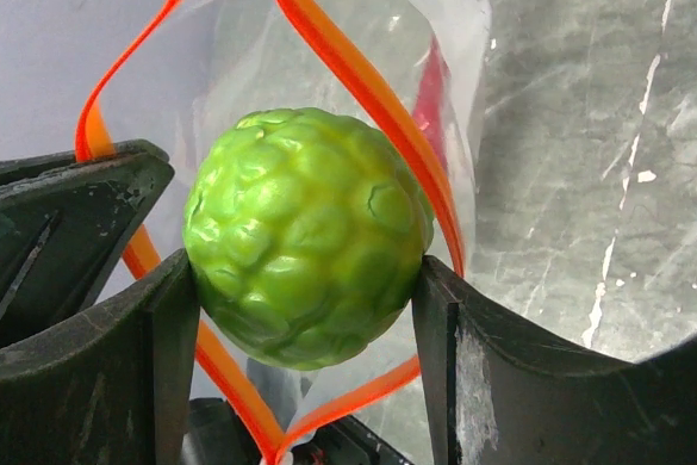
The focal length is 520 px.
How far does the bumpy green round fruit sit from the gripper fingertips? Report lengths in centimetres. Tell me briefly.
About 3.3 cm straight-line.
